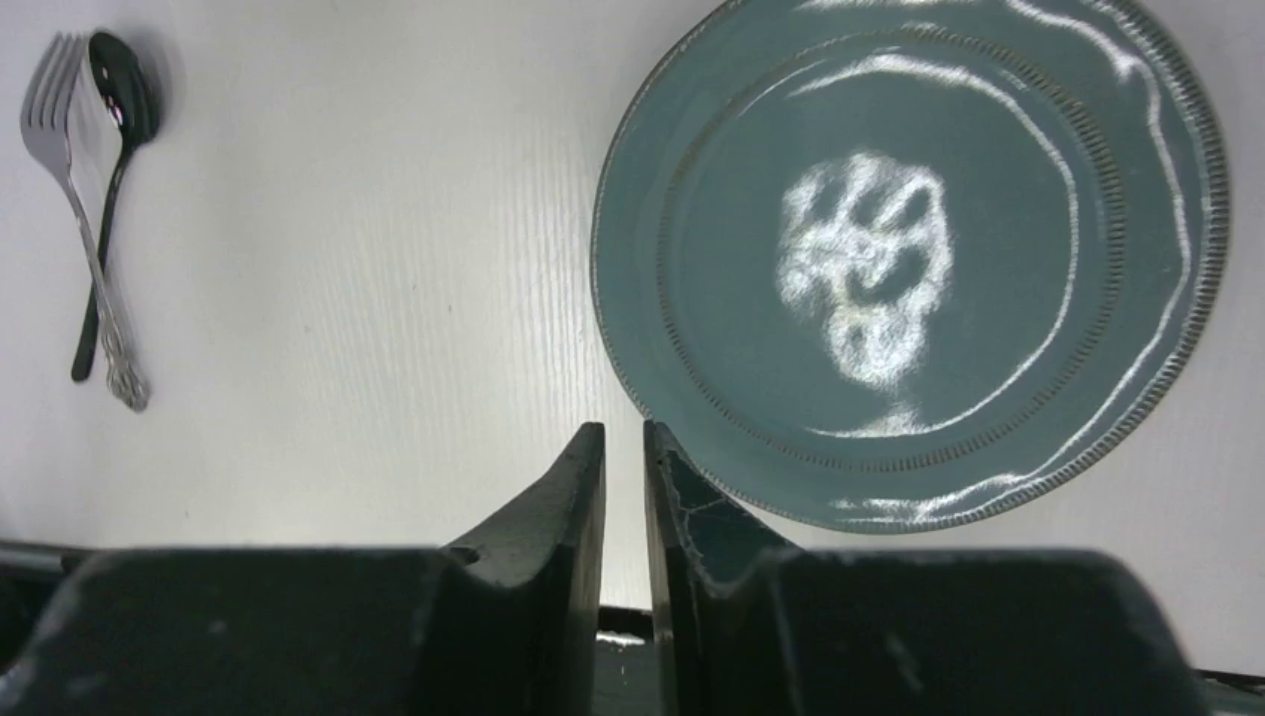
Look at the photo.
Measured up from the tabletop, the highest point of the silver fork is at 2.2 cm.
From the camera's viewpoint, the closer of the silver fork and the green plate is the green plate.
